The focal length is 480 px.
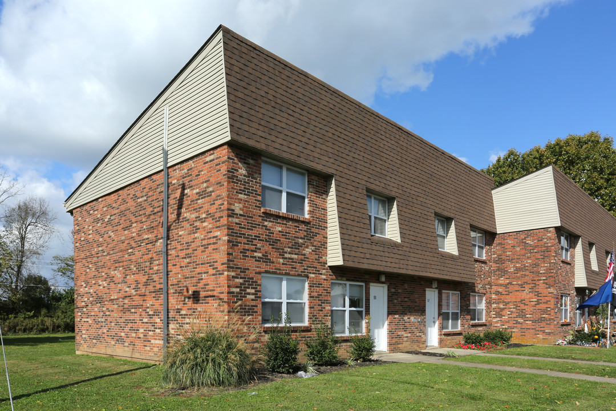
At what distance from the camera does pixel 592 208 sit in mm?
27734

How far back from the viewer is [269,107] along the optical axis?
12.6 meters

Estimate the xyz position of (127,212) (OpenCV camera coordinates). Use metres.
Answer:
(-5.78, 0.21, 15.45)

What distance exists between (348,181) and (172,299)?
609cm

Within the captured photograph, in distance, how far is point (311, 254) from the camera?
13.5 meters

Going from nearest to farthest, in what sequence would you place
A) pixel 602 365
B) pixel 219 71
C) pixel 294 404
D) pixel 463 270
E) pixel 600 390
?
pixel 294 404, pixel 600 390, pixel 219 71, pixel 602 365, pixel 463 270

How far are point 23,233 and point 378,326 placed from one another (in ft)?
120

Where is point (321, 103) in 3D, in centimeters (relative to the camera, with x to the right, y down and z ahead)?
(42, -303, 1436)

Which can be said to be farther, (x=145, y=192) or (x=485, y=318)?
(x=485, y=318)

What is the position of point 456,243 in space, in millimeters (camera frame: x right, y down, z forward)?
(6098, 1557, 19797)

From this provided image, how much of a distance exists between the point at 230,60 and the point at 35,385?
866 centimetres

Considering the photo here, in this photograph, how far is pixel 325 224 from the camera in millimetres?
14023

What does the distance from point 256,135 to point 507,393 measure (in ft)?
26.2

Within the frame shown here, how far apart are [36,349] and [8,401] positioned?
13290 millimetres

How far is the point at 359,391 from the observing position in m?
9.31

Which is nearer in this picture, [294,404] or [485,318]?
[294,404]

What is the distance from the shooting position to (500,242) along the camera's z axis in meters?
23.5

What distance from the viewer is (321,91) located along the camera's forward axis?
14469mm

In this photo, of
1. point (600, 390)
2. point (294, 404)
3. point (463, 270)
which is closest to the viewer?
point (294, 404)

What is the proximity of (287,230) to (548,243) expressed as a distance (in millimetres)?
14967

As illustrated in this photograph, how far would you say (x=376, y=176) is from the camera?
15844 millimetres

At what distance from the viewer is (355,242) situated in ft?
46.9

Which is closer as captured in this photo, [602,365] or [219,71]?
[219,71]
